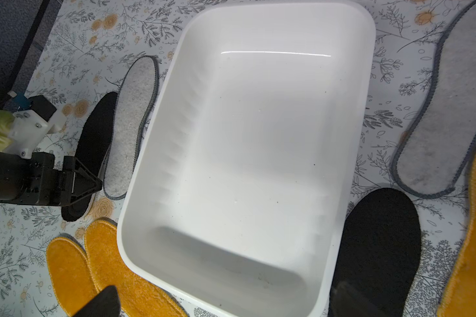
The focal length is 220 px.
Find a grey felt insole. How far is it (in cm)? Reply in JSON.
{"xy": [140, 83], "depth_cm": 42.1}
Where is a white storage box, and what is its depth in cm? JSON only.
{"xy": [233, 214], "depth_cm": 30.3}
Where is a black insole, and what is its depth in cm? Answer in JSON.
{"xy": [378, 259], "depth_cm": 24.2}
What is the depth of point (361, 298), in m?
0.084
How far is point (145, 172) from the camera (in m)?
0.301
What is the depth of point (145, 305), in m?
0.305
